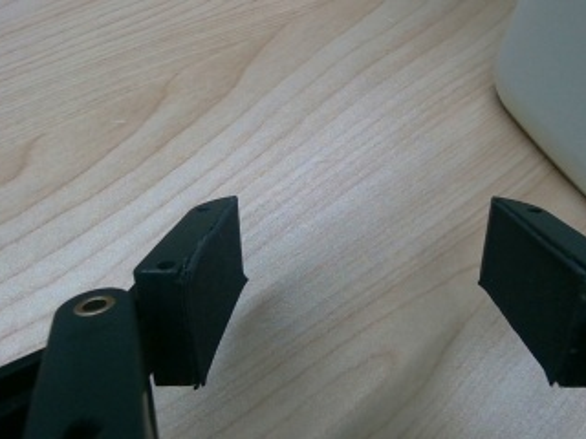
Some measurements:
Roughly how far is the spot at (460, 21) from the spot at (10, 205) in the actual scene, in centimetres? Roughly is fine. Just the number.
19

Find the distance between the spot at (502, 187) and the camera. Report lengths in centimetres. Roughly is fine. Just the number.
13

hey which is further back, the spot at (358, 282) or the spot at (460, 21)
spot at (460, 21)

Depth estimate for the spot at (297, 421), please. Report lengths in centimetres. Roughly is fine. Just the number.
10

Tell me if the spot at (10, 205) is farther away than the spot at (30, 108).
nope

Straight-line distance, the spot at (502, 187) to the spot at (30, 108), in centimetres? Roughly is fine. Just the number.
17

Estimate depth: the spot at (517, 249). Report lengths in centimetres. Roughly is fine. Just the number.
8

